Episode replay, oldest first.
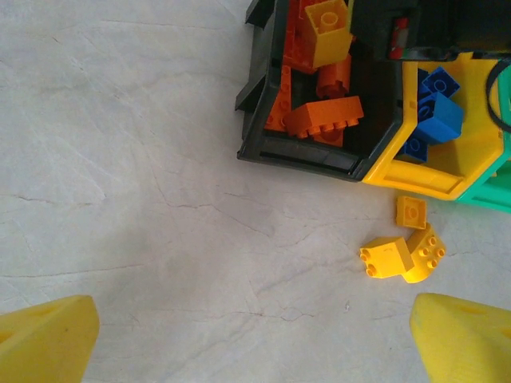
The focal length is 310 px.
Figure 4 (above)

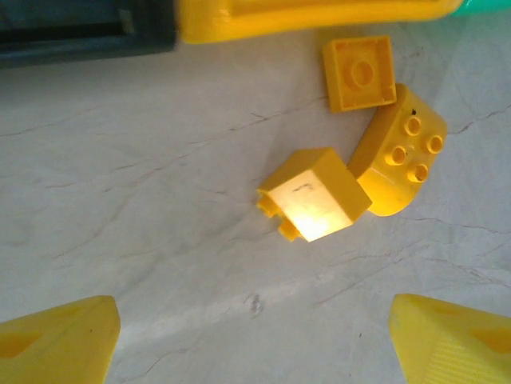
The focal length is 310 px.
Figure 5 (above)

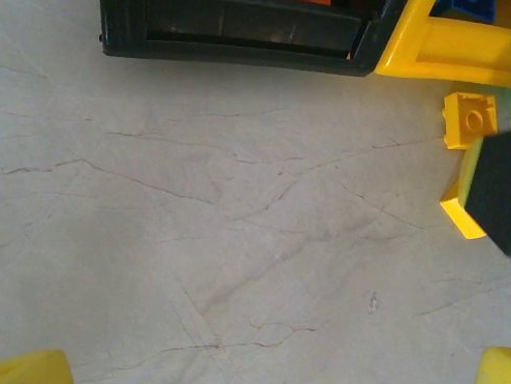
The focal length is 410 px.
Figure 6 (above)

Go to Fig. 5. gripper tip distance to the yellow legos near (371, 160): 3.6 inches
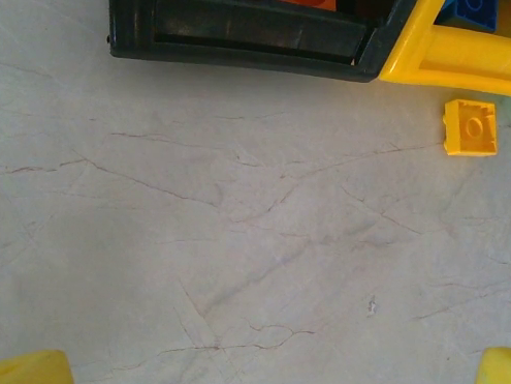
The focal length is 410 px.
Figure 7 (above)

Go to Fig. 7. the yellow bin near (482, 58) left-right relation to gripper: right
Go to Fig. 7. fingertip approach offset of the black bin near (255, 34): 4.4 inches
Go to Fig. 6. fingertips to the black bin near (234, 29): 5.1 inches
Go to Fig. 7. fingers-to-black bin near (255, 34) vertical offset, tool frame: 2.6 inches up
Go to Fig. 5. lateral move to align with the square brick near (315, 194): 1.0 inches to the right
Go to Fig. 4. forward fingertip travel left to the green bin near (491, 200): 9.3 inches
